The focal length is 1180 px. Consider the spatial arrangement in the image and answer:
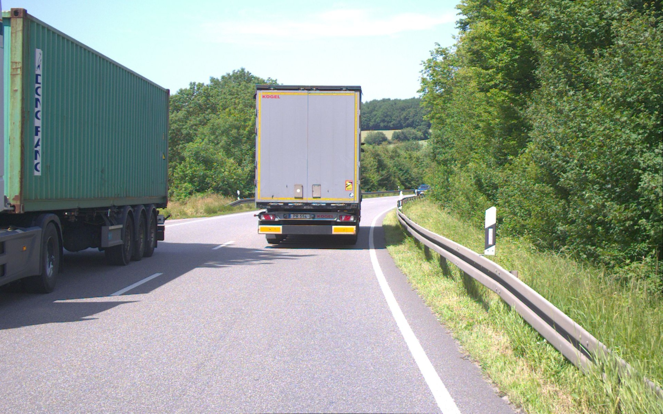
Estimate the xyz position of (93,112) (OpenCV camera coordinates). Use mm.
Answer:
(-3689, -1406, 18465)

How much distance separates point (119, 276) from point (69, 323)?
6.44m

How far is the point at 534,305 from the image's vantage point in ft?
35.2

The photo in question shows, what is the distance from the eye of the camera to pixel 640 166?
14.2 meters

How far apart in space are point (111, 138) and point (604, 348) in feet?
44.4

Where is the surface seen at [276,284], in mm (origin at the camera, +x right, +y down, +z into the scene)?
(-832, 1271, 18636)

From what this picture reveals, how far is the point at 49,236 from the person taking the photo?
15740 mm

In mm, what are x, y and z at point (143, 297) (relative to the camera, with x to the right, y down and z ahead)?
(-2509, 1279, 16017)

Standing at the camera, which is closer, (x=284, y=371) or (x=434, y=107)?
(x=284, y=371)

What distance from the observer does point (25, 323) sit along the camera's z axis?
42.4 ft

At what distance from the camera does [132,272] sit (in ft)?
67.3

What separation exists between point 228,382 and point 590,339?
2.90 meters

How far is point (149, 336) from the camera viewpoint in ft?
39.4

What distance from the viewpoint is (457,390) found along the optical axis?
903 centimetres

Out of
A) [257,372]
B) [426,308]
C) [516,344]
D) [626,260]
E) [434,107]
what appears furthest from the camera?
[434,107]

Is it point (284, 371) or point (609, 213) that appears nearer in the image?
point (284, 371)

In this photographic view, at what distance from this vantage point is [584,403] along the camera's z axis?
7.61m

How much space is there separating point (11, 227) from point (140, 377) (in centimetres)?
572

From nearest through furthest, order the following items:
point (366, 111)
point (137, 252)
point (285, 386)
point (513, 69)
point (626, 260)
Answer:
point (285, 386) → point (626, 260) → point (137, 252) → point (366, 111) → point (513, 69)

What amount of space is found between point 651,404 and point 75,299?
10844 millimetres

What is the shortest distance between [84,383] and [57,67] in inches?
311

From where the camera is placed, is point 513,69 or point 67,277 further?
point 513,69

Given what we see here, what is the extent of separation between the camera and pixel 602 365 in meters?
7.32
